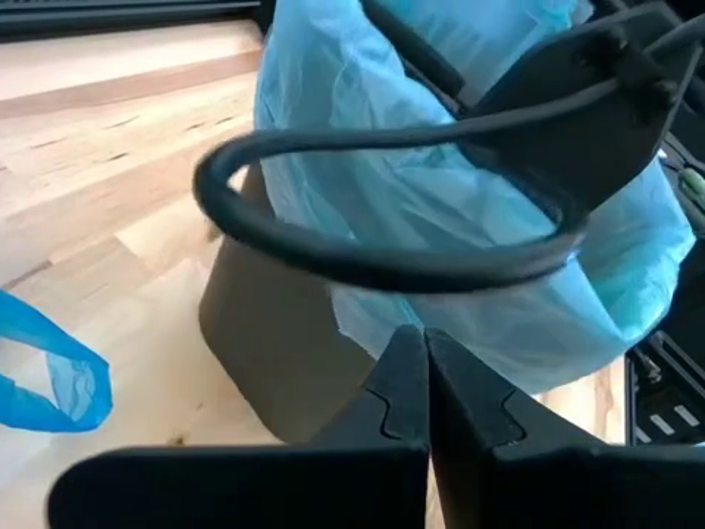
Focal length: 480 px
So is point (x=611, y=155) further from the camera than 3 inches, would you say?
Yes

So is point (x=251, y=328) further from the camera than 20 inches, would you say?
No

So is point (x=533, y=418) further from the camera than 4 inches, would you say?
No

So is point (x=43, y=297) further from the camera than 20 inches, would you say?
No

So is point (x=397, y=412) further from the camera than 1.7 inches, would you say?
Yes

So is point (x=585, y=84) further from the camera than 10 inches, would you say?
No

